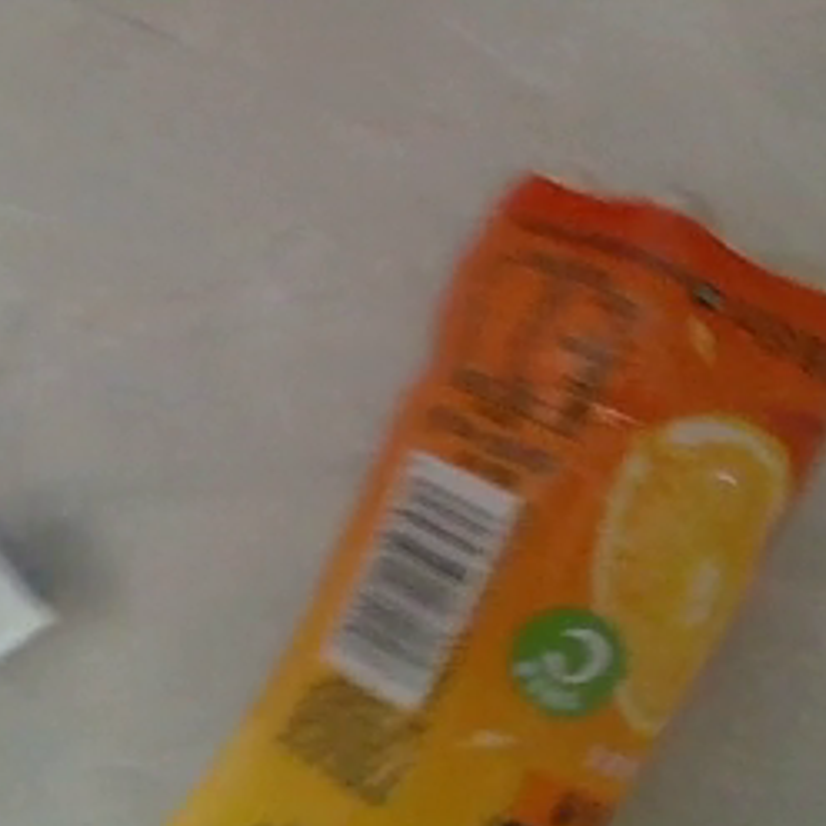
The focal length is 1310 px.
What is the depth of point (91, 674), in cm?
26.0
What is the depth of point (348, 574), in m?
0.194
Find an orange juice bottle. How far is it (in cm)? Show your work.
Location: (607, 437)
Endpoints: (300, 624), (627, 788)
Span in pixels = sqrt((627 - 300)^2 + (788 - 624)^2) = 366 px
Real span ≈ 5.2 cm
Depth = focal length * real span / span in pixels = 1310 * 5.2 / 366 = 18.6 cm
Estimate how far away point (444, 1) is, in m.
0.269
